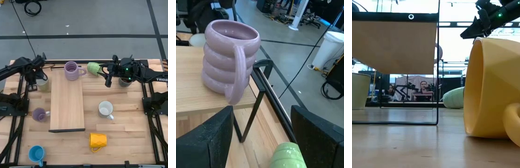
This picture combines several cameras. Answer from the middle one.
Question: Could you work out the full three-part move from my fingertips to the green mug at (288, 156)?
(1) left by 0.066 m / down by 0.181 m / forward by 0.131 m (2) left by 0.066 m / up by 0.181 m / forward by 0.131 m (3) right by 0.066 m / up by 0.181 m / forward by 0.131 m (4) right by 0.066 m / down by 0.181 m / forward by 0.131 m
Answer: 4

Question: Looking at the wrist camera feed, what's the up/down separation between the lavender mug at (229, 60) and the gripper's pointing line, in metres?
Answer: up by 0.011 m

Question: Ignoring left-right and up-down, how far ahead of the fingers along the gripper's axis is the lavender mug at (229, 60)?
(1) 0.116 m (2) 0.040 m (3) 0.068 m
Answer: 1

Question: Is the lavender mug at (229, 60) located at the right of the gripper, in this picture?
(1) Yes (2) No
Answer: 2

